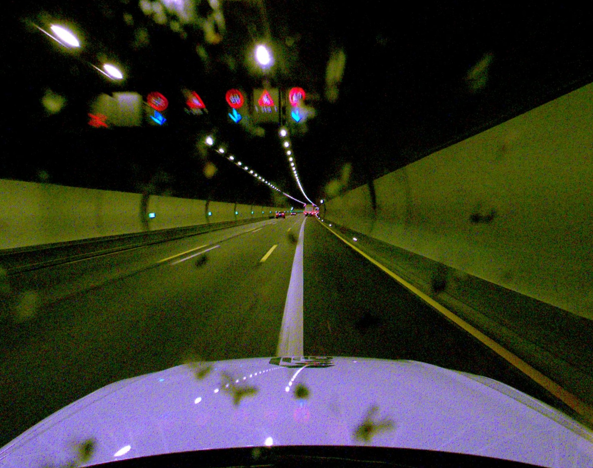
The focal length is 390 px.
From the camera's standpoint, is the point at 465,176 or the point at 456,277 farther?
the point at 465,176

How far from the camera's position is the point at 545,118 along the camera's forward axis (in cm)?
588

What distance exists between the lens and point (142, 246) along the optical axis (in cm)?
1798

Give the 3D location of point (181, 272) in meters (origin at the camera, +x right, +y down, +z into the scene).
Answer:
(-2.94, 0.97, 10.05)

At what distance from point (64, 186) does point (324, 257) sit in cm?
1586

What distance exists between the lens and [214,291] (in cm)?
770

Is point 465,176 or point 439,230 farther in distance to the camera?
point 439,230

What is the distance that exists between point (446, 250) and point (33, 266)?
11.1 m

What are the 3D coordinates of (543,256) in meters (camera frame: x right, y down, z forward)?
(3.87, 0.33, 6.15)

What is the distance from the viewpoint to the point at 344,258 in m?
12.4

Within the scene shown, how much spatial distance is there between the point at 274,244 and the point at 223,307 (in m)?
11.5

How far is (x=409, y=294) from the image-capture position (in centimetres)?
712

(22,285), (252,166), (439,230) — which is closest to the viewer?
(22,285)

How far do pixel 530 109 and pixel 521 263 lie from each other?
2518 millimetres

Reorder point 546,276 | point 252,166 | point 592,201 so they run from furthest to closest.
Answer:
point 252,166 > point 546,276 > point 592,201

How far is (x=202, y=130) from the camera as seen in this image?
680 inches

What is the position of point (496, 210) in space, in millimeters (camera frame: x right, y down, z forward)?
(4004, -480, 7806)

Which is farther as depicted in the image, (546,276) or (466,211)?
(466,211)

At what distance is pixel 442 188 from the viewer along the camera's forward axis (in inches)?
423

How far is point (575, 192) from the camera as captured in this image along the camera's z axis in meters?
5.52

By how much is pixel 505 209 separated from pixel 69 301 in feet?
26.9

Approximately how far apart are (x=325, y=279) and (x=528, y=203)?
14.0 feet

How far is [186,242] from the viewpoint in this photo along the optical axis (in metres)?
20.1
